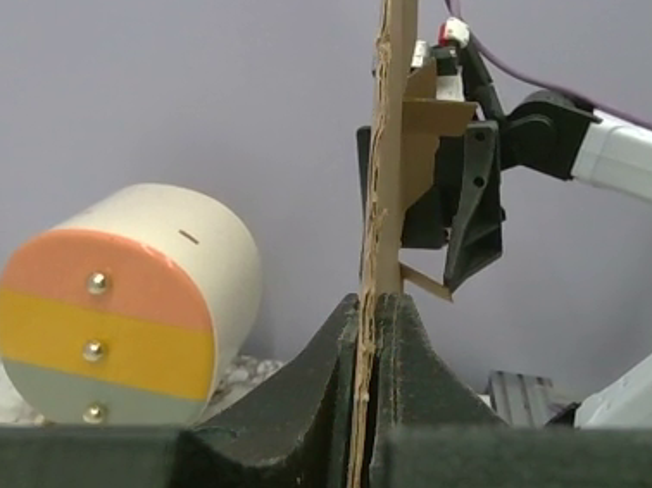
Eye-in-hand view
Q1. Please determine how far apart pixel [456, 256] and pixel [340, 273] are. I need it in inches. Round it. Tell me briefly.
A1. The straight-line distance between pixel [456, 256] and pixel [340, 273] is 19 inches.

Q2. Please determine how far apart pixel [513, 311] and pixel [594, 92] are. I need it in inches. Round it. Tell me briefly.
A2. The straight-line distance between pixel [513, 311] and pixel [594, 92] is 13 inches.

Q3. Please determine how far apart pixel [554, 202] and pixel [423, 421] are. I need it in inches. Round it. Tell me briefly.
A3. The straight-line distance between pixel [554, 202] and pixel [423, 421] is 33 inches.

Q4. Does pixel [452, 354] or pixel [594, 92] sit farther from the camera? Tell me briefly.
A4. Of pixel [452, 354] and pixel [594, 92], the one sitting further away is pixel [452, 354].

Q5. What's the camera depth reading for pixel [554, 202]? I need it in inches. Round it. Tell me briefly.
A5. The distance between the lens and pixel [554, 202] is 34 inches.

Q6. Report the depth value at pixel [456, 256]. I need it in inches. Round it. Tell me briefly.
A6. In camera coordinates, pixel [456, 256] has a depth of 18 inches.

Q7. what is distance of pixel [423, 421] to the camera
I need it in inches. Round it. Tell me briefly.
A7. Along the camera's viewing axis, pixel [423, 421] is 3 inches out.

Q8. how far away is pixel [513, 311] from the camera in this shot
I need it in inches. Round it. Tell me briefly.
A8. Looking through the camera, pixel [513, 311] is about 36 inches away.

